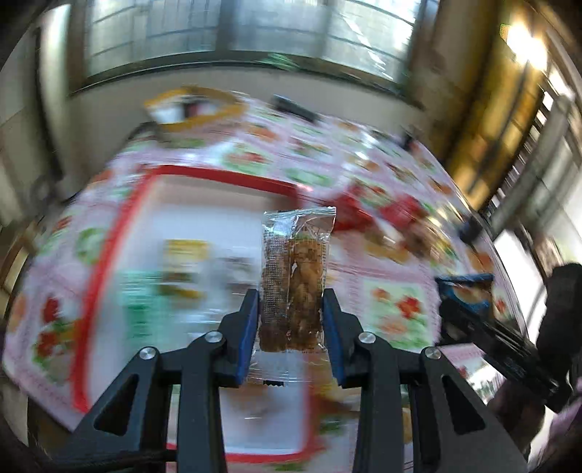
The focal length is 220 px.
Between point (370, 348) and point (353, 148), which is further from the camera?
point (353, 148)

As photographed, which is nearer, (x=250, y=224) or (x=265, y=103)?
(x=250, y=224)

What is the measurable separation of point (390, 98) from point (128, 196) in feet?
4.827

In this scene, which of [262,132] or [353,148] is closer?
[262,132]

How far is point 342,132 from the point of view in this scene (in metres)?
0.590

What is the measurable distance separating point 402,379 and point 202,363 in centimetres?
7.1

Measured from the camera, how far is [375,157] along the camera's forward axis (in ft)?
1.676

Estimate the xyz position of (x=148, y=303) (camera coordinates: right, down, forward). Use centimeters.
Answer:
(-12.0, 5.4, 15.9)

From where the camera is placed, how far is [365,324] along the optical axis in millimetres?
222

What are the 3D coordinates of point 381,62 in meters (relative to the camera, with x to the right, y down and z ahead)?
(0.641, -1.228, 1.076)

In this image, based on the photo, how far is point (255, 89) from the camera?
3.553 feet

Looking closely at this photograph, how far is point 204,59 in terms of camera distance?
970mm

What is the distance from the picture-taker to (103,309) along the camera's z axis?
144 millimetres

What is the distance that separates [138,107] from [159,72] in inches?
11.53

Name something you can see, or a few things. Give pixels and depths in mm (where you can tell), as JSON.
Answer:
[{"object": "blue bag", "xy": [466, 291]}, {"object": "flower-patterned bench", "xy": [386, 309], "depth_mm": 237}, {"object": "red-rimmed white tray", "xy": [204, 175], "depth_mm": 263}]

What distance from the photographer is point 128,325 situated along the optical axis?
0.136 metres

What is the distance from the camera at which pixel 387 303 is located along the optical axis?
0.798 ft

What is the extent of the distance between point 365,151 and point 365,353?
0.558 metres
